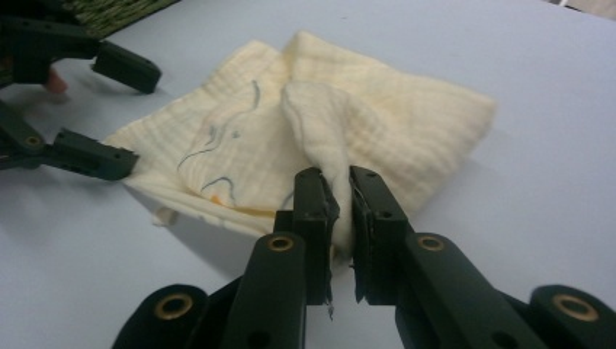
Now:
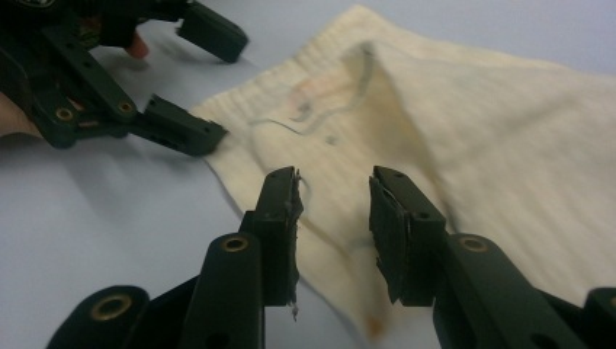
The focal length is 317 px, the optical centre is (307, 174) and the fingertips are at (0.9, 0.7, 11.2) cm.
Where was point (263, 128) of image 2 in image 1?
[174, 151]
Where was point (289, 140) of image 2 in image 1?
[200, 160]
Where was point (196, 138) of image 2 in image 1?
[108, 164]
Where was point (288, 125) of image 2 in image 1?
[197, 147]
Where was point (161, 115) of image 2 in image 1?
[70, 146]
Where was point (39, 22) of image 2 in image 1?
out of view
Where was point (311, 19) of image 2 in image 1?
[217, 52]
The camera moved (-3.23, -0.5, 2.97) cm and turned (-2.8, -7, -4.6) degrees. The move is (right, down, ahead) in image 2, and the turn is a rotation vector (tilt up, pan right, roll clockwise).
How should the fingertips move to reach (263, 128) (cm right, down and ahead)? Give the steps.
In image 1: (174, 151)
Lens distortion: small
Corrected for the turn = (174, 151) rotated by (2.8, 7, 4.6) degrees = (220, 128)
Shift in x = 220 - 263 = -43 px
Pixels from centre = 220 - 307 = -87 px
Depth = (focal length * move right - pixels from centre * move ahead) / shift = (317 * (-3.23) - (-87) * 2.97) / (-43) = (-1023.91 - (-258.39)) / (-43) = -765.52 / (-43) = 17.8 cm
Right of the camera = (x - centre x) * depth / focal length = (263 - 307) * 17.8 / 317 = -2.5 cm
Down from the camera = (y - centre y) * depth / focal length = (128 - 174) * 17.8 / 317 = -2.6 cm
Offset = (right, down, depth) - fingertips = (-2.5, -2.6, 17.8) - (0.9, 0.7, 11.2) = (-3.4, -3.3, 6.6) cm
Between the fingers? no
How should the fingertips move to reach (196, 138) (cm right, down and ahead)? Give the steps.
In image 1: (108, 164)
Lens distortion: small
Corrected for the turn = (108, 164) rotated by (2.8, 7, 4.6) degrees = (160, 136)
Shift in x = 160 - 196 = -36 px
Pixels from centre = 160 - 307 = -147 px
Depth = (focal length * move right - pixels from centre * move ahead) / shift = (317 * (-3.23) - (-147) * 2.97) / (-36) = (-1023.91 - (-436.59)) / (-36) = -587.32 / (-36) = 16.3 cm
Right of the camera = (x - centre x) * depth / focal length = (196 - 307) * 16.3 / 317 = -5.7 cm
Down from the camera = (y - centre y) * depth / focal length = (138 - 174) * 16.3 / 317 = -1.9 cm
Offset = (right, down, depth) - fingertips = (-5.7, -1.9, 16.3) - (0.9, 0.7, 11.2) = (-6.6, -2.6, 5.1) cm
Between the fingers? no
